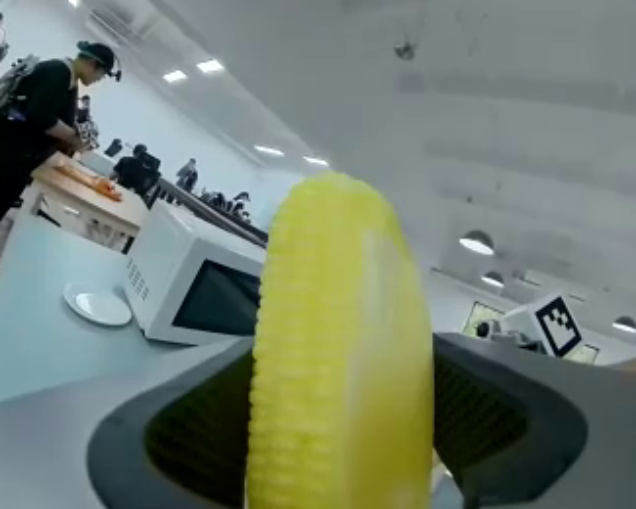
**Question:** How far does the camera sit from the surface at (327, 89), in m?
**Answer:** Approx. 2.940 m.

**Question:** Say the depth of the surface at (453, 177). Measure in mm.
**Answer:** Approx. 4717 mm.

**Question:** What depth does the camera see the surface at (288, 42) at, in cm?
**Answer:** Approx. 235.7 cm.

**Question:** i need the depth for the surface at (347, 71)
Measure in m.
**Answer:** Approx. 3.032 m.

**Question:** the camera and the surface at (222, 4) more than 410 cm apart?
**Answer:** No.

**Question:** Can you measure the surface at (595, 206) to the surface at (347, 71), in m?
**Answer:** Approx. 4.174 m.

